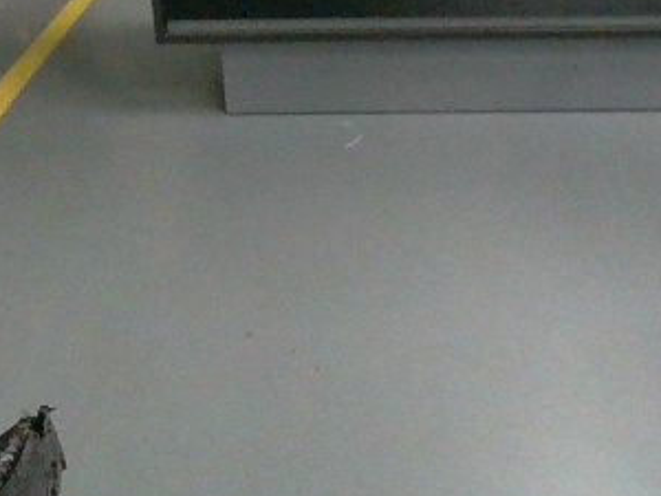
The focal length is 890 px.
Input: How far back from the lens is the surface at (428, 25)? Measure in metres. Leave out the unit.
Output: 1.35
Input: Tell me how far into the scene the surface at (344, 386) sits, measured from the camera. Measure in metres. Leave out the unit.
Output: 0.94
Input: What depth would a depth sensor at the camera report for the surface at (172, 14)? Measure in metres. Leave out the unit.
Output: 1.37
Input: Next, the distance between the surface at (428, 25) and the surface at (172, 14). Measure in metres. Leave out the unit.
Output: 0.40
Input: What's the distance from my viewpoint to the surface at (547, 27)? Measure in metres. Leave out the unit.
Output: 1.35
Input: From the surface at (547, 27), how far is the surface at (344, 386)? Measure in metres. Leave out the unit.
Output: 0.71
